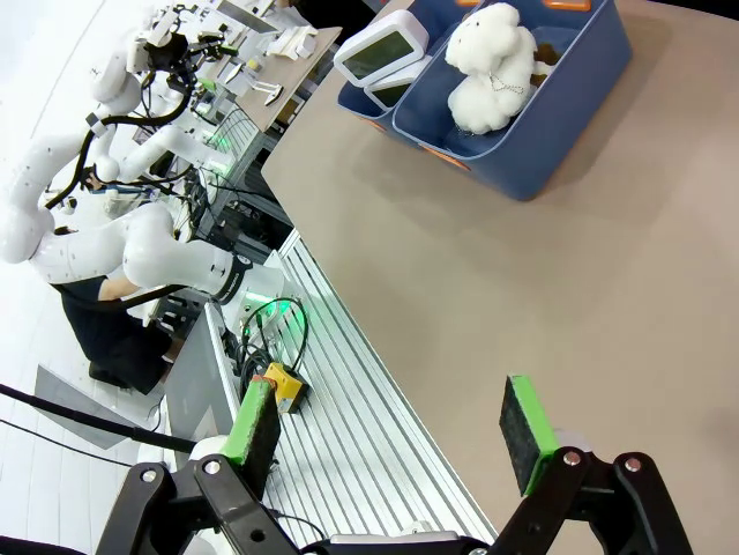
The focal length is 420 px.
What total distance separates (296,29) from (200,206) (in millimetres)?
1099

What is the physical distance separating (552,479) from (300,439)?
2.495 ft

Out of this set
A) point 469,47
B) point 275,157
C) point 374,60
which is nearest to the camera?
point 469,47

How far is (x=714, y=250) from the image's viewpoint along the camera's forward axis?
0.259m

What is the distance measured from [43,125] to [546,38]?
10.191 feet

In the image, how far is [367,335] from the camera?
52.6 centimetres

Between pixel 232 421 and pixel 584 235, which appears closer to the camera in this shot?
pixel 584 235

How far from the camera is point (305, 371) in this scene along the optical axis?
2.792ft

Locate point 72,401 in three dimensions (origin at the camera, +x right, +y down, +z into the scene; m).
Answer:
(-0.979, 0.380, 1.091)

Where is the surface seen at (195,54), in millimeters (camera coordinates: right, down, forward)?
(-361, -475, 721)

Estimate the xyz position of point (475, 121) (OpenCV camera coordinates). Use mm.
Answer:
(125, -196, 465)

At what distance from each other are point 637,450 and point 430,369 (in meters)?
0.232

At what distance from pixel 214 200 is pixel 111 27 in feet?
5.698

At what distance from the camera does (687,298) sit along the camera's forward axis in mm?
267

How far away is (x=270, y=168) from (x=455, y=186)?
0.638 meters

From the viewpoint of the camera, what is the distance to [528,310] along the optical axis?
0.377 m

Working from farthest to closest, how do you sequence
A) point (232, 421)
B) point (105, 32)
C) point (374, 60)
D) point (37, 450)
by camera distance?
1. point (105, 32)
2. point (37, 450)
3. point (232, 421)
4. point (374, 60)

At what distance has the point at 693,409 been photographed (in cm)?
23.5

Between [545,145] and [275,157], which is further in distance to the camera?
[275,157]

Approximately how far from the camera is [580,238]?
14.21 inches

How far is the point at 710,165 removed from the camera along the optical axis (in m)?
0.276

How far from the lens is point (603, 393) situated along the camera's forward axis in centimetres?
29.5

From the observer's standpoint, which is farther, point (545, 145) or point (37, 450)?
point (37, 450)
